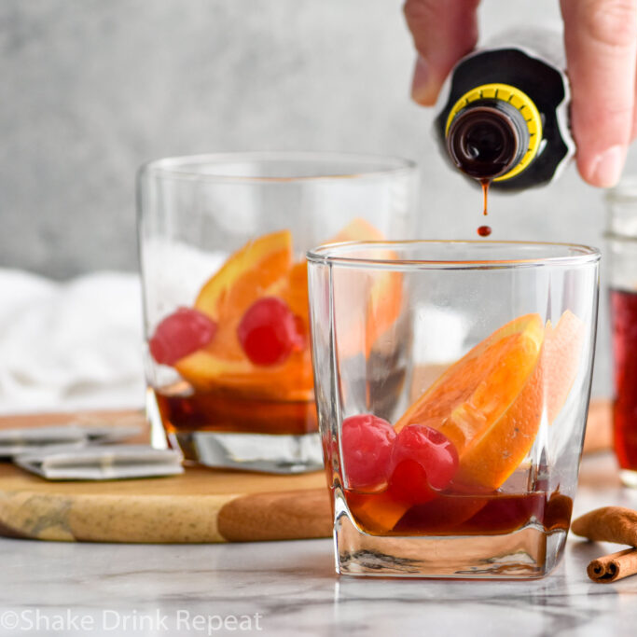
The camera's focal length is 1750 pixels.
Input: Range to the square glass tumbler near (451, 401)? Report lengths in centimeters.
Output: 52.1 centimeters.
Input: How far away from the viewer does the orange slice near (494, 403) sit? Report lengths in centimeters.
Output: 51.7 centimeters.
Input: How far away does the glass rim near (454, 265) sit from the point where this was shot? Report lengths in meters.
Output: 0.513 meters.
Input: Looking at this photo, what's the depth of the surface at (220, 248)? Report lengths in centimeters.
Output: 62.9 centimeters.
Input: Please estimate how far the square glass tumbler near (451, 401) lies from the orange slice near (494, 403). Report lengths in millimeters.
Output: 13 millimeters.
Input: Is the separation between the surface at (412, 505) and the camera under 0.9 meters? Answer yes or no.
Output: Yes.
